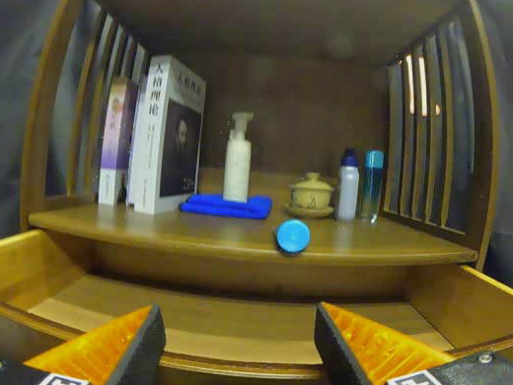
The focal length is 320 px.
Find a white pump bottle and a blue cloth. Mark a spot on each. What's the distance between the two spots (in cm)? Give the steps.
White pump bottle: at (239, 145), depth ≈ 56.0 cm
Blue cloth: at (208, 204), depth ≈ 51.3 cm
Difference in the image plane ≈ 12.3 cm
Depth difference = 56.0 − 51.3 = 4.7 cm
Distance = √(difference in the image plane² + depth difference²) = √(12.3² + 4.7²) = 13.2 cm
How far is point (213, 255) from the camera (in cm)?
30.5
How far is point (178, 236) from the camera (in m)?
0.34
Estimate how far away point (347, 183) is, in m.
0.52
